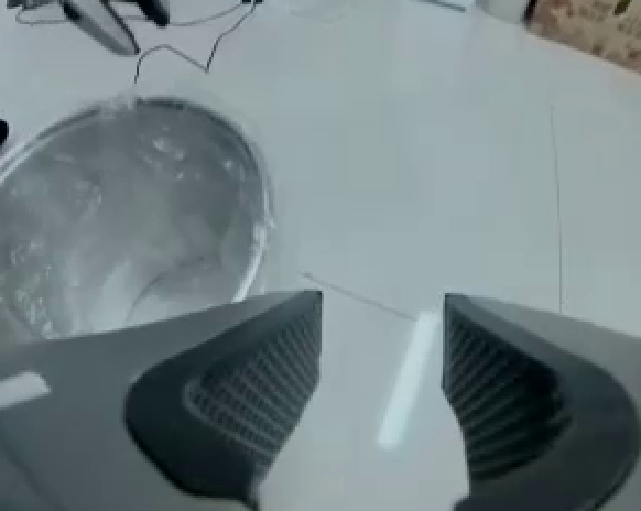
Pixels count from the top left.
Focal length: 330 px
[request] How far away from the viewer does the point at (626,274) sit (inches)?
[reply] 18.9 in
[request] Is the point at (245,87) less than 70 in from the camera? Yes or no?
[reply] yes
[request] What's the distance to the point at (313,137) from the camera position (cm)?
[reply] 64.4 cm
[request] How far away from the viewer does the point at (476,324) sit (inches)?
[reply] 3.6 in
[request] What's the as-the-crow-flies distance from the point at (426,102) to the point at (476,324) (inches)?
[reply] 29.4 in
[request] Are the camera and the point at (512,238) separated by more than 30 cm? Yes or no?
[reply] yes
